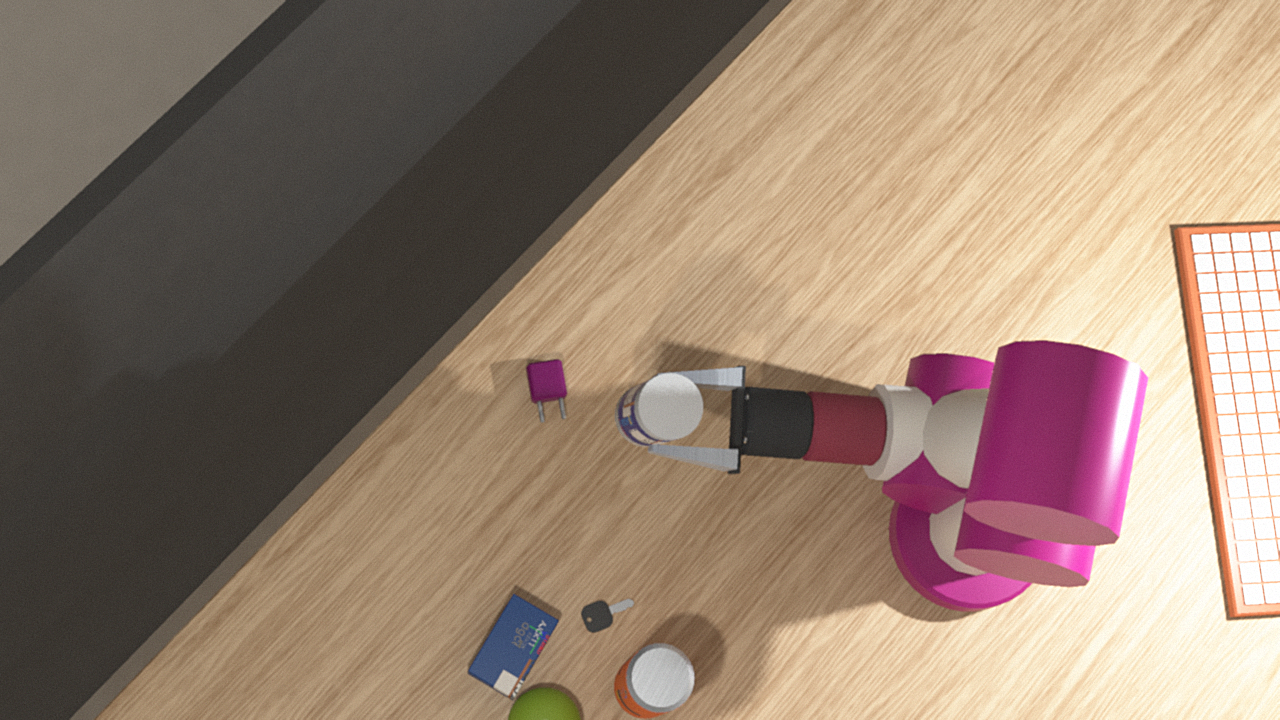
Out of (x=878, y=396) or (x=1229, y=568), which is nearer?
(x=878, y=396)

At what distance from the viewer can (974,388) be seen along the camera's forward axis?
137.7 cm

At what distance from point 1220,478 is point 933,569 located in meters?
0.285

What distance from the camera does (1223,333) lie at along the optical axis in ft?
5.130

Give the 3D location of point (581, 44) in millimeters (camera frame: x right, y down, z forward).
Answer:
(-63, -339, 1843)

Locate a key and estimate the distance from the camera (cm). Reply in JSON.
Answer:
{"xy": [602, 614], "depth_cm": 146.2}

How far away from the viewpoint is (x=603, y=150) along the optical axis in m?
2.331

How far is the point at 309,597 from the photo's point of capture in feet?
4.746

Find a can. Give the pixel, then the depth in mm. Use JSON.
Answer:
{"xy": [654, 681], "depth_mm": 1323}

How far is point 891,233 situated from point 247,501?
0.945 metres

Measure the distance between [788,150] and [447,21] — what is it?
343mm

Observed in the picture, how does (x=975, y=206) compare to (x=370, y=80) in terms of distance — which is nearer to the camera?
(x=370, y=80)

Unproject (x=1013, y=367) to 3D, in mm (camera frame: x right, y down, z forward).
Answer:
(249, 5, 1142)

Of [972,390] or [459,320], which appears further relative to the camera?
[459,320]

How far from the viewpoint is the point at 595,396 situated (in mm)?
1511

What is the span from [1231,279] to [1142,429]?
165 millimetres

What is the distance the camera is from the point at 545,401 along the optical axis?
4.918 feet

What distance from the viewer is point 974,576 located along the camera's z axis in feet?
4.813

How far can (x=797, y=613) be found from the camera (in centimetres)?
148.1
